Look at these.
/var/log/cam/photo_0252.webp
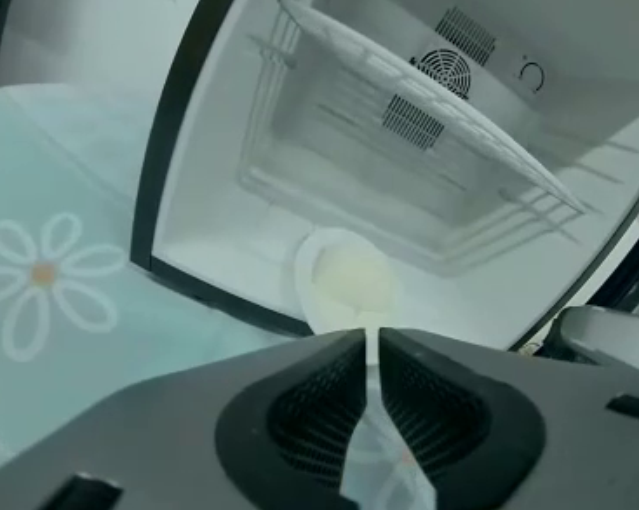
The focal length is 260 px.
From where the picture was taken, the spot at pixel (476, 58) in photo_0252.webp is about 24.2 centimeters away.
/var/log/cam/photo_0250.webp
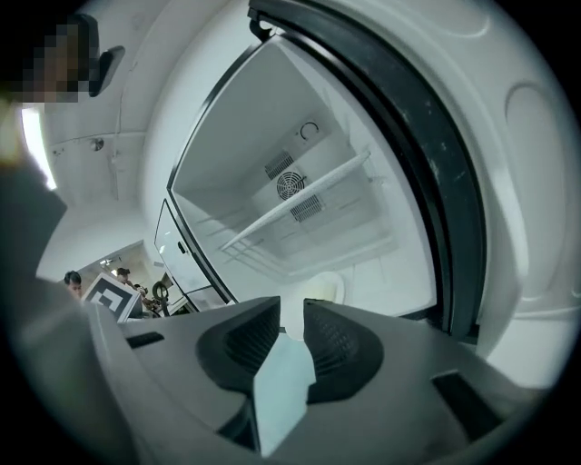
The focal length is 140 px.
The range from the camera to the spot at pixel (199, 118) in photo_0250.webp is 16.1 centimeters.
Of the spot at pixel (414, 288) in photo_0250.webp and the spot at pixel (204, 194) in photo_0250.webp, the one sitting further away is the spot at pixel (204, 194) in photo_0250.webp.
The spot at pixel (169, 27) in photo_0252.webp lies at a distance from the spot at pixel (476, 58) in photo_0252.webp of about 81.2 centimeters.
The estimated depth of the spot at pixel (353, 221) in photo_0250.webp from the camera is 31.8 centimeters.
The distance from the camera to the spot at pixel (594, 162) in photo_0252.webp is 18.2 centimeters.
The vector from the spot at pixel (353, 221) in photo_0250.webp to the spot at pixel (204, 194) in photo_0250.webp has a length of 39.5 centimeters.
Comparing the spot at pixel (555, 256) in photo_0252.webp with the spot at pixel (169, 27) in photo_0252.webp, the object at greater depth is the spot at pixel (169, 27) in photo_0252.webp.
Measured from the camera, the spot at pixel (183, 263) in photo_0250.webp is 119.0 centimeters away.
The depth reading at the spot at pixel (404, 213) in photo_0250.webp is 12.6 centimeters.
